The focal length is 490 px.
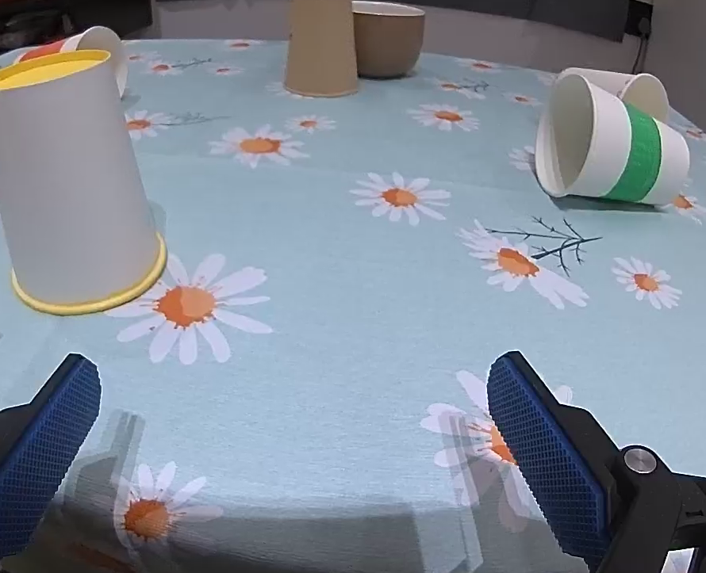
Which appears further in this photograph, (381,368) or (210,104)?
(210,104)

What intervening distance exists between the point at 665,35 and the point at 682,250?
96.1cm

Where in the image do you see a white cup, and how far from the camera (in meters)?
(635, 92), 0.298 meters

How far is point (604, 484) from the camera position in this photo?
7.1cm

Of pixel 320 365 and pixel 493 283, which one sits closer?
pixel 320 365

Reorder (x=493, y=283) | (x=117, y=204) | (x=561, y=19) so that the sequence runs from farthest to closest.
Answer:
(x=561, y=19), (x=493, y=283), (x=117, y=204)

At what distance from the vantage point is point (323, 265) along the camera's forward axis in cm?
21.2

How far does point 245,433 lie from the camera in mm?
142

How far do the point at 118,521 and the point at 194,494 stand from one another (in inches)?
0.92

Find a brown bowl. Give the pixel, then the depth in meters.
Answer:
(389,38), 0.410 meters

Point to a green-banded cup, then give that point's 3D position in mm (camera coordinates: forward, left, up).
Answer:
(611, 151), at (238, -146, 69)

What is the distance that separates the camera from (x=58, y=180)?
0.14m

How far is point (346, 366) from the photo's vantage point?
0.17 metres

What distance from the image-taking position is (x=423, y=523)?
124 mm

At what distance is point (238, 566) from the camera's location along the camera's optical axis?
11.0cm

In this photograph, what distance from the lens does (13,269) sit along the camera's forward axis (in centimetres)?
17.1

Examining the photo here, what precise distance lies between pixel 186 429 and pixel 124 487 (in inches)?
1.08

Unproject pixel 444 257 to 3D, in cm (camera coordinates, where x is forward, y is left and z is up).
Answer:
(22.3, -4.2, 1.3)

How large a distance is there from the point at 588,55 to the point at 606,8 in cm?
12.9

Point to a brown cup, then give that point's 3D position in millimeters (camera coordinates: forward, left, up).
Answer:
(321,44), at (369, 22, 199)

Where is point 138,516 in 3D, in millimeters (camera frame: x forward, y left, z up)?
(115, 56, -66)
